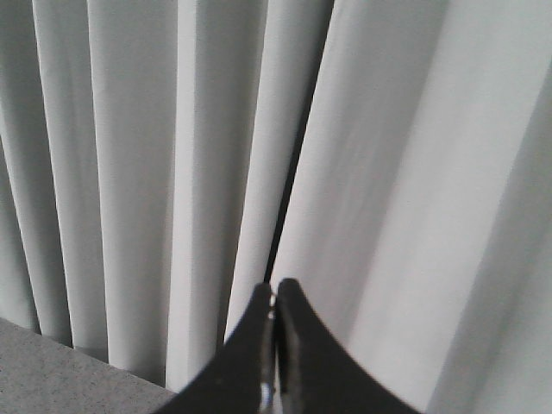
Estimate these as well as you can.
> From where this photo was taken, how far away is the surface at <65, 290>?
74.6 cm or so.
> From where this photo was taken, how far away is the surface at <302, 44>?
39.6 cm or so.
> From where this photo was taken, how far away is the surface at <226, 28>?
42.8 cm or so.
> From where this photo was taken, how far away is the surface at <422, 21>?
37.2 cm or so.
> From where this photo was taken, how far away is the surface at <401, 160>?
43.6 cm or so.
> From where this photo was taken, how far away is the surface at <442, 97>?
39.2 cm or so.
